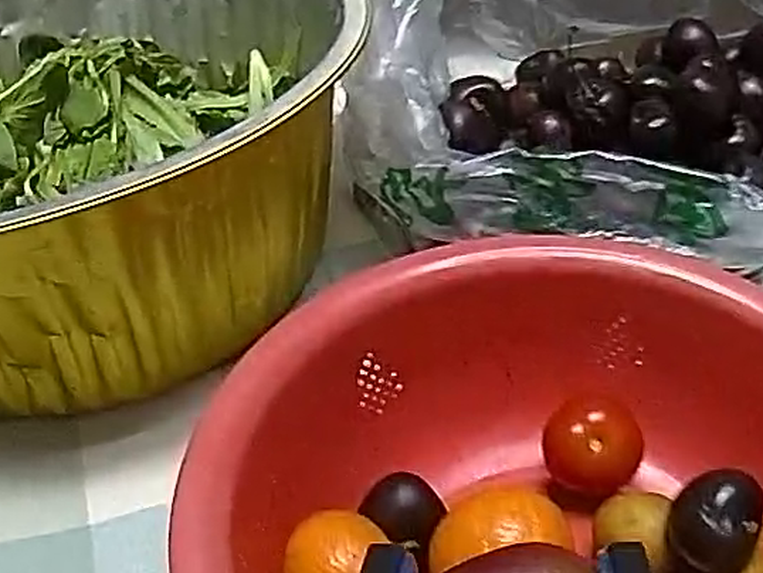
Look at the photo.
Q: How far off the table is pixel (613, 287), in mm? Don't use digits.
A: Fifty millimetres
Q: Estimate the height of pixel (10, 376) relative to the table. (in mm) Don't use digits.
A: Twenty-three millimetres
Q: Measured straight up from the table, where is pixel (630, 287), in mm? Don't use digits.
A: Fifty-one millimetres
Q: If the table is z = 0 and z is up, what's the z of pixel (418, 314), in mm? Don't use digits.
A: Forty-six millimetres
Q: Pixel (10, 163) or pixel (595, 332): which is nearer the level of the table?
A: Pixel (595, 332)
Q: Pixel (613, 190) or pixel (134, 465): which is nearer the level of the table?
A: Pixel (134, 465)
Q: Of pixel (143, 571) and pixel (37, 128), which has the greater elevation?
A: Pixel (37, 128)
